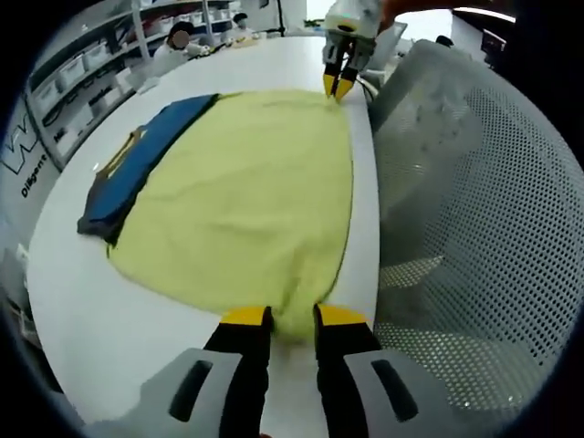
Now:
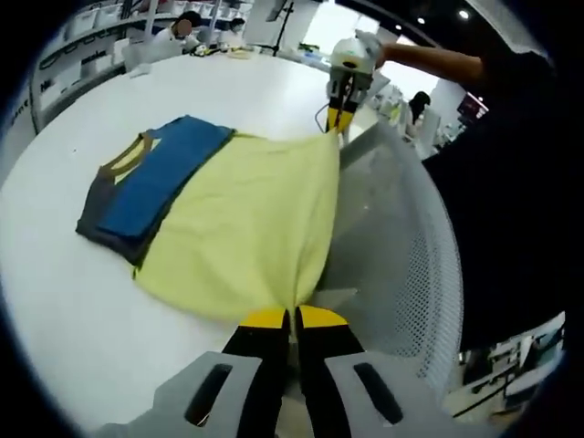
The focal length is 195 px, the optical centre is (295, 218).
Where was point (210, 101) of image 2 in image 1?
[223, 83]
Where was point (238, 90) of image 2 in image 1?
[252, 67]
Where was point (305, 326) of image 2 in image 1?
on the gripper
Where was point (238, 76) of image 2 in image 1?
[249, 58]
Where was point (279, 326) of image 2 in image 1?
on the gripper
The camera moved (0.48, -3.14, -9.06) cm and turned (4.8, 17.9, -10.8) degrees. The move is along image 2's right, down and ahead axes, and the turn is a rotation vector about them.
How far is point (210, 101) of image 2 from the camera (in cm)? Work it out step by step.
Match in image 1: (223, 83)
Lens distortion: too large to triangulate
Depth ≈ 45.4 cm
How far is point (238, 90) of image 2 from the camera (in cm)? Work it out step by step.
Match in image 1: (252, 67)
Lens distortion: too large to triangulate
Depth ≈ 55.7 cm
